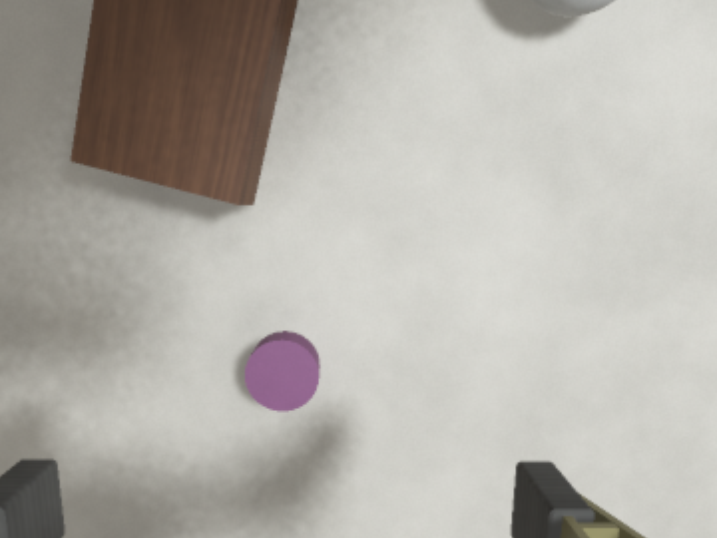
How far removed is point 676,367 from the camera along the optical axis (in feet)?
0.737

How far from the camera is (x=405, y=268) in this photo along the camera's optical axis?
216 millimetres

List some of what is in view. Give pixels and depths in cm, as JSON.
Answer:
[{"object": "cap", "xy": [283, 371], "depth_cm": 20.3}, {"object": "block", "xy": [186, 46], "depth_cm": 17.1}]

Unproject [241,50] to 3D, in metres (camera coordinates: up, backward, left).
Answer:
(0.062, -0.172, 0.034)

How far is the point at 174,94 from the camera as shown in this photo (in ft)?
0.566

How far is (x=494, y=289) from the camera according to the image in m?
0.219

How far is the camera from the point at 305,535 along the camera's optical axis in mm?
226

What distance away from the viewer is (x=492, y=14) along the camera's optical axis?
8.21 inches

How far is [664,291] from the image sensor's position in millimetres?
221

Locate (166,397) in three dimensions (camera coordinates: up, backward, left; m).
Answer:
(-0.051, -0.218, 0.076)

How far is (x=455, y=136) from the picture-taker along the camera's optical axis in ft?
0.696
